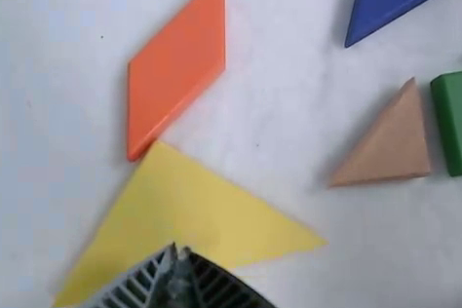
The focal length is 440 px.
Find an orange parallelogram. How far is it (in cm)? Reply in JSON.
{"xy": [177, 65], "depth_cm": 15.1}
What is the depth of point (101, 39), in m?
0.163
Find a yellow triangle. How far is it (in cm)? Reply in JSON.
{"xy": [186, 216], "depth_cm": 14.6}
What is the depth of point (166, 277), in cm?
11.6
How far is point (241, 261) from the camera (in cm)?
14.4
